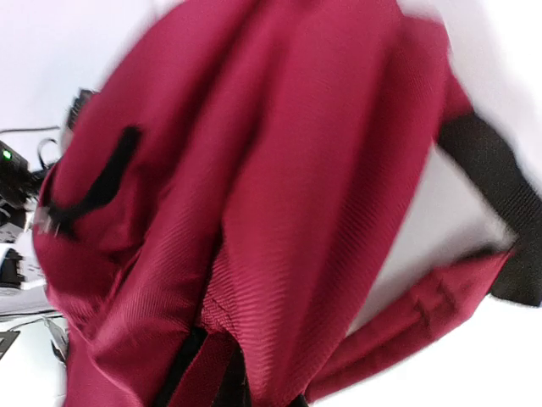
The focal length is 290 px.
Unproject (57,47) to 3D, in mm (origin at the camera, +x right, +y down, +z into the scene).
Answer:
(-504, -381, 512)

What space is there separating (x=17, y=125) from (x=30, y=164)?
110 mm

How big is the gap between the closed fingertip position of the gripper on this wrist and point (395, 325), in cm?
14.8

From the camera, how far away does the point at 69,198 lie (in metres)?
0.22

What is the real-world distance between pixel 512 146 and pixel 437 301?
4.49 inches

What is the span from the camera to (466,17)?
0.428 feet

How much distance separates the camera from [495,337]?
13.5cm

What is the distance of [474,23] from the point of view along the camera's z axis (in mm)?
127

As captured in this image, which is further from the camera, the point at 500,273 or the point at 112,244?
the point at 112,244

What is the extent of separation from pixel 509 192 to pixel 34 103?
0.85 metres

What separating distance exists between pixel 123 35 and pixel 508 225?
2.681 ft

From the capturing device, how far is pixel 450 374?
0.526ft

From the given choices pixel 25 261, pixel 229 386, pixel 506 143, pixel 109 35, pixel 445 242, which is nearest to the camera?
pixel 229 386

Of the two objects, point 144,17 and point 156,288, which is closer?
point 156,288

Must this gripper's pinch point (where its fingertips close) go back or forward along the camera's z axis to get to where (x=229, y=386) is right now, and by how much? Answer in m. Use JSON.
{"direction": "back", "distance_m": 0.029}

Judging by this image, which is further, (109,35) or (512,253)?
(109,35)

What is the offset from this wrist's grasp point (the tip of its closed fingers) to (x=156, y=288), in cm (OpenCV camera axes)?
(-5.8, -0.8, 4.6)

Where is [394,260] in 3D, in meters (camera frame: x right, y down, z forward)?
(0.096, 0.042, 0.201)

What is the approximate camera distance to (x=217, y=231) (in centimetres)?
14.7

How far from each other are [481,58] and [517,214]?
0.10 m

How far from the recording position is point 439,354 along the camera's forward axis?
0.17m

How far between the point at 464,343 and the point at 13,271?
0.74 m

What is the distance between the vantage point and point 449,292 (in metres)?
0.16

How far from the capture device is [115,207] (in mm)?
215

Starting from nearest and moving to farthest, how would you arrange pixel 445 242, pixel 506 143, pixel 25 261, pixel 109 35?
pixel 506 143, pixel 445 242, pixel 25 261, pixel 109 35

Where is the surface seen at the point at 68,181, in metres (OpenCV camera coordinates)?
(-0.177, -0.021, 0.222)

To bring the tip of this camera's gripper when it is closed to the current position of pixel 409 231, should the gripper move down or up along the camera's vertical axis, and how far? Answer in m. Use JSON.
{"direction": "up", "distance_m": 0.032}
